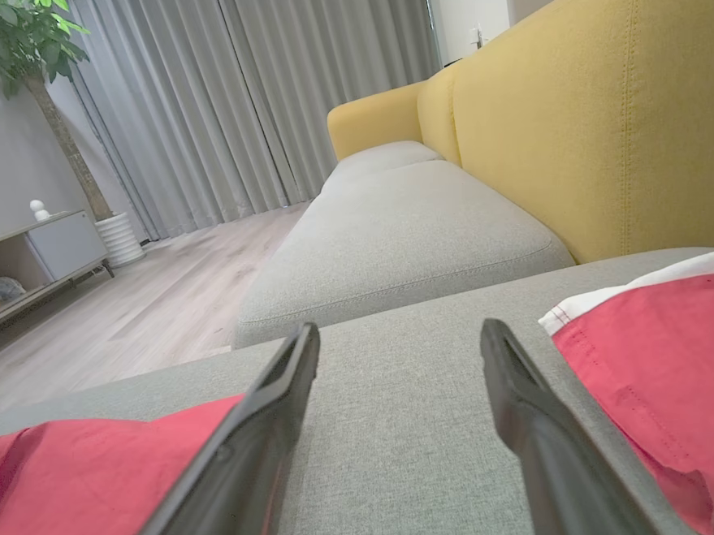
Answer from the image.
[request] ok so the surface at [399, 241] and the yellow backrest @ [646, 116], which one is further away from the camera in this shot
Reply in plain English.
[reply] Measured from the camera, the farther of the surface at [399, 241] and the yellow backrest @ [646, 116] is the surface at [399, 241].
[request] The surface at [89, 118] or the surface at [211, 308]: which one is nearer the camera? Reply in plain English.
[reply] Of the surface at [89, 118] and the surface at [211, 308], nearest the camera position is the surface at [211, 308].
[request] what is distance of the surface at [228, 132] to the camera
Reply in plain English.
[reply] From where the picture was taken, the surface at [228, 132] is about 357 cm away.
